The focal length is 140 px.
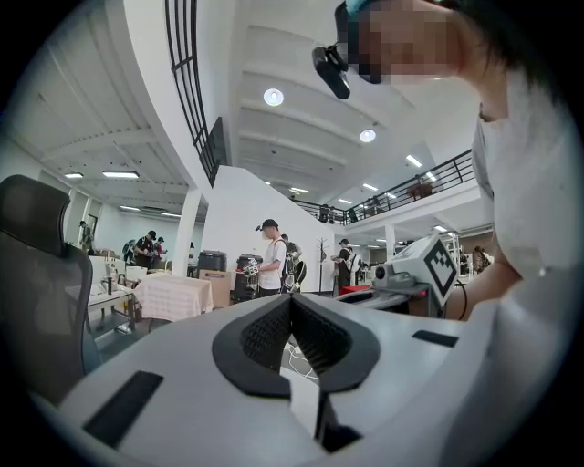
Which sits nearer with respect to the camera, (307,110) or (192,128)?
(192,128)

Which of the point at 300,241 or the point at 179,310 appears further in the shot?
the point at 300,241

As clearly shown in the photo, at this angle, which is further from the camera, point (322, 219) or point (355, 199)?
point (355, 199)

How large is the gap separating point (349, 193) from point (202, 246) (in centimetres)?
721.5

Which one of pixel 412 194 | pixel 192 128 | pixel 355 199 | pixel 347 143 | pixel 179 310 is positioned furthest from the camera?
pixel 355 199

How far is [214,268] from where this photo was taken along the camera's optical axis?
2707mm

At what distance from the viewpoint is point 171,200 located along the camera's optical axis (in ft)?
12.930

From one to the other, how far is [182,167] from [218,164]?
2.509 m

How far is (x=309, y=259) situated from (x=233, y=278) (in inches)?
85.22

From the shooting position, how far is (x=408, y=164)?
4.741 m

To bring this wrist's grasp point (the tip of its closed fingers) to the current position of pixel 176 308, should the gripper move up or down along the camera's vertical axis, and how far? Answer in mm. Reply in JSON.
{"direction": "down", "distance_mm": 713}

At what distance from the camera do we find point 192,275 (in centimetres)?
355.6

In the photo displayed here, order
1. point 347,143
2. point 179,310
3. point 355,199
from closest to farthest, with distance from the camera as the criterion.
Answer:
1. point 179,310
2. point 347,143
3. point 355,199

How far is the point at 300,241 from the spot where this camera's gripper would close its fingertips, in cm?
394.7

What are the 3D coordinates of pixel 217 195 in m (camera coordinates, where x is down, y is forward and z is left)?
(-1.019, 3.707, 2.166)

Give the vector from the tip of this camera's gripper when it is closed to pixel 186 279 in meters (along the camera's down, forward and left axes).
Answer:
(0.619, 1.425, 1.421)

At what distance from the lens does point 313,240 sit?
416.1 cm

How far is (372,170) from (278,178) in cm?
479.9

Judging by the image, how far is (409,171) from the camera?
5.027m

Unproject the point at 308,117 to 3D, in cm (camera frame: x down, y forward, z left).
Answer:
(-411.9, 414.1, -65.0)

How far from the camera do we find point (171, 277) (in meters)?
1.405

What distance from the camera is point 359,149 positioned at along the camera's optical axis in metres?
5.110

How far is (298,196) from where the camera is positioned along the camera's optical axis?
7.454 meters

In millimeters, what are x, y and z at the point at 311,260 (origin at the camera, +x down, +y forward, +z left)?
(899, 3968, -608)

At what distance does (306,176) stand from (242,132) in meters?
3.695

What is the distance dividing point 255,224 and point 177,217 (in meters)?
3.838

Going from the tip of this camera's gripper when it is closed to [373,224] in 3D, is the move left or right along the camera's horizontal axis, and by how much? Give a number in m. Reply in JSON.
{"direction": "right", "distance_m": 3.139}
